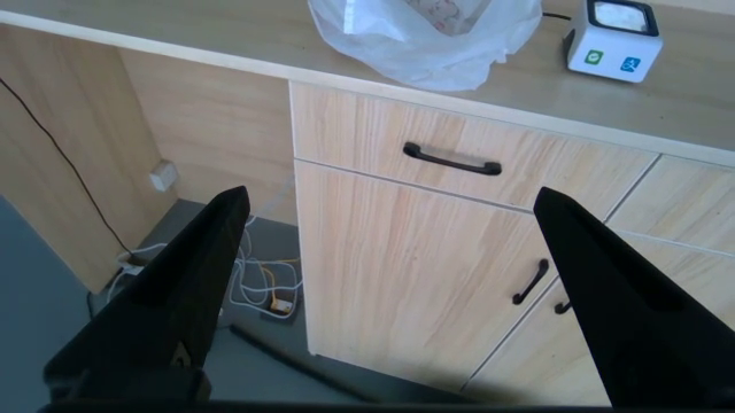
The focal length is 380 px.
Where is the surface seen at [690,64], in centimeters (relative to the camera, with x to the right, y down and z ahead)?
(47.4, -21.6, 56.5)

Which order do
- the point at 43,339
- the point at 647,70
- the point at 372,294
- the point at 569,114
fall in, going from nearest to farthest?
the point at 569,114 → the point at 647,70 → the point at 372,294 → the point at 43,339

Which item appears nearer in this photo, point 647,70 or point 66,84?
point 647,70

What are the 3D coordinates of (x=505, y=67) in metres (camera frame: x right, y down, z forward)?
(0.182, -0.192, 0.507)

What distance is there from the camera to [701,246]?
515 millimetres

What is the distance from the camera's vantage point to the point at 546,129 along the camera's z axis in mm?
445

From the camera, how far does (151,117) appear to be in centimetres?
123.7

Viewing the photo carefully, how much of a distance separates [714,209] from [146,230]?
1537 mm

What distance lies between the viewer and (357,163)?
1.813 feet

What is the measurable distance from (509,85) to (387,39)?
0.182 m

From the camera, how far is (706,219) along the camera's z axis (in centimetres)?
48.5

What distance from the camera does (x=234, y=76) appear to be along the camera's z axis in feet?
3.430

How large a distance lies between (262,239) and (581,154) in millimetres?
1169

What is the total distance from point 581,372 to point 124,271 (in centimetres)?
140.2

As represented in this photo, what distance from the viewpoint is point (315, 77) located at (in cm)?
46.7

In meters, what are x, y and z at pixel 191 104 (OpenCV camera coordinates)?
(-0.539, -0.323, 1.157)

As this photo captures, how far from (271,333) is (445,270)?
29.58 inches

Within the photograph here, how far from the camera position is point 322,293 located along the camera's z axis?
0.850 meters

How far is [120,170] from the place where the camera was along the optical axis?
1198 mm

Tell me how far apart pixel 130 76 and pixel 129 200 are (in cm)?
40.0

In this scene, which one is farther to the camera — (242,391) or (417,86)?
(242,391)

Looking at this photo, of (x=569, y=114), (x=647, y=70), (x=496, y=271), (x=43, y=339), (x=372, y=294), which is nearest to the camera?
(x=569, y=114)

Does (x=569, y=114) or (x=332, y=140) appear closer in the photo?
(x=569, y=114)
